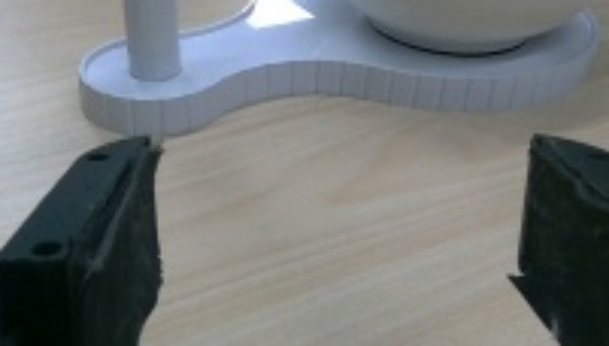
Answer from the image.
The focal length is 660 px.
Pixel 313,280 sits 18.1 centimeters from the camera.
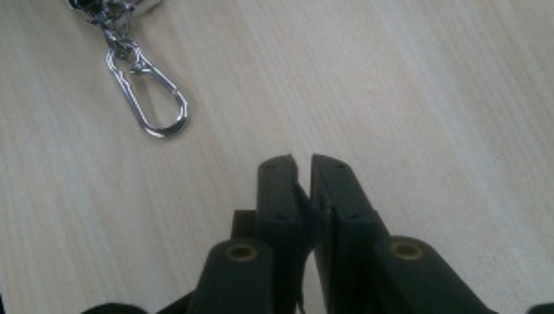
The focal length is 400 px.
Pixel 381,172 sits 14.9 centimeters from the camera.
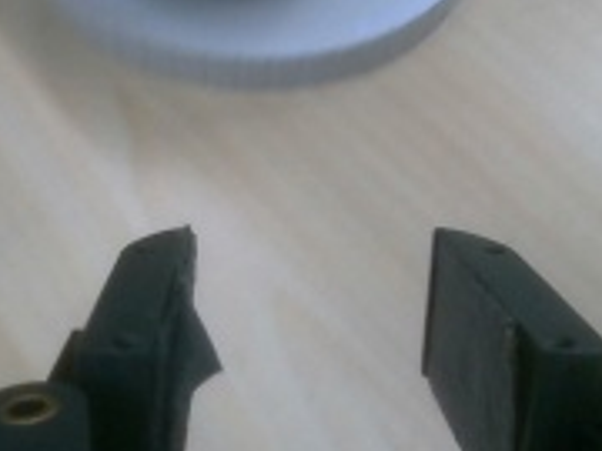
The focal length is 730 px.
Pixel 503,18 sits 25.8 centimeters from the camera.
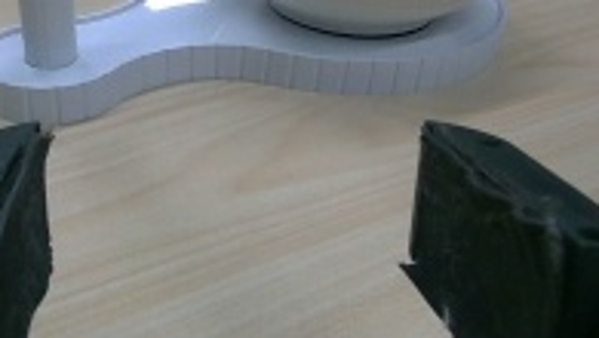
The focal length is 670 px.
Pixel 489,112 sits 26.9 centimeters from the camera.
